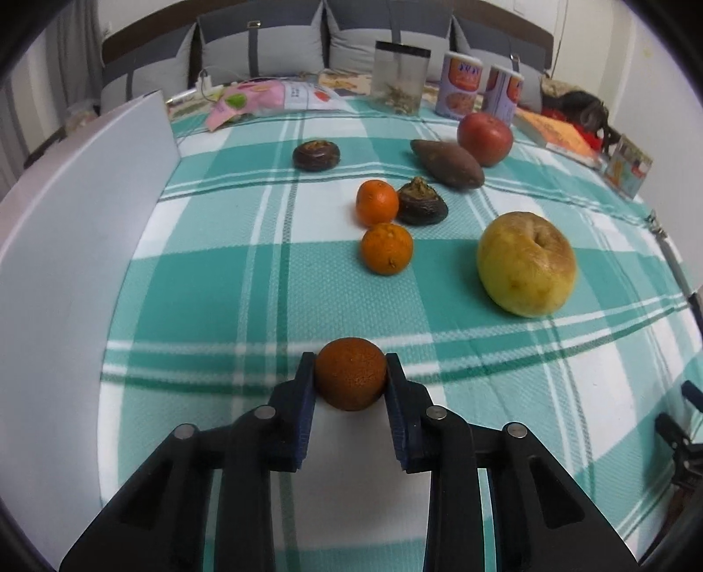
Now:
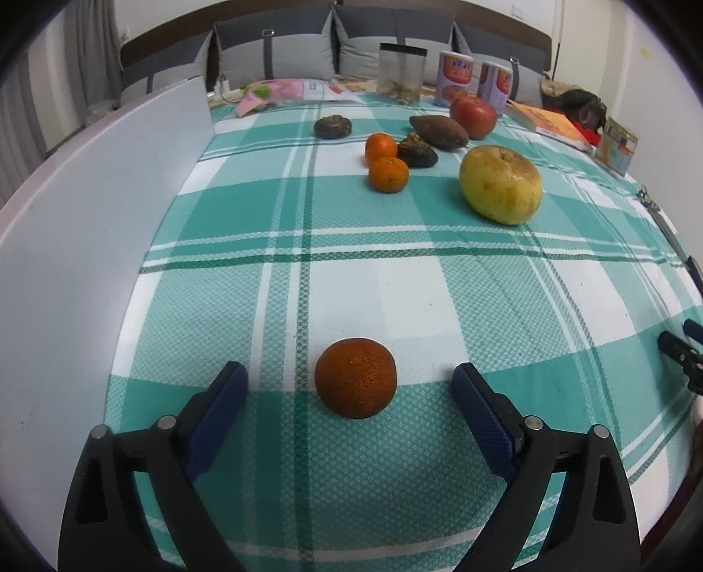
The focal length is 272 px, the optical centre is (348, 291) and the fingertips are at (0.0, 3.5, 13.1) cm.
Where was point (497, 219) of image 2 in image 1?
[517, 313]
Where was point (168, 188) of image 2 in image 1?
[121, 251]
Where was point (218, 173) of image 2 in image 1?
[177, 227]
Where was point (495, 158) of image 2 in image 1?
[528, 242]
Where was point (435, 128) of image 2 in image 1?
[444, 161]
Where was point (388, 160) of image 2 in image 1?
[388, 232]
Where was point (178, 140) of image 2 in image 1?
[135, 179]
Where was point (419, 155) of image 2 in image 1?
[427, 213]
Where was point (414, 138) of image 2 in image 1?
[421, 186]
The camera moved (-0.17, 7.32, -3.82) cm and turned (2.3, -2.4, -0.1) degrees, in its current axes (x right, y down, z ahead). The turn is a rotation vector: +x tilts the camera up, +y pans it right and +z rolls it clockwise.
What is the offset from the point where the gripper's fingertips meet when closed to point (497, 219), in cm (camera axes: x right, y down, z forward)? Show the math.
Same point in image 1: (517, 313)
Lens distortion: too large to triangulate
Depth ≈ 17.4 cm
Right of the camera ≈ 11.0 cm
Down from the camera ≈ -5.3 cm
Offset = (right, down, depth) - fingertips = (11.0, -5.3, 17.4) - (0.0, 3.5, 13.1) = (11.0, -8.8, 4.3) cm
Between the fingers? no
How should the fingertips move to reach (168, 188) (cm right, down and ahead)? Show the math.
Same point in image 1: (121, 251)
Lens distortion: too large to triangulate
Depth ≈ 19.5 cm
Right of the camera ≈ -16.4 cm
Down from the camera ≈ -9.3 cm
Offset = (right, down, depth) - fingertips = (-16.4, -9.3, 19.5) - (0.0, 3.5, 13.1) = (-16.4, -12.8, 6.4) cm
Between the fingers? no
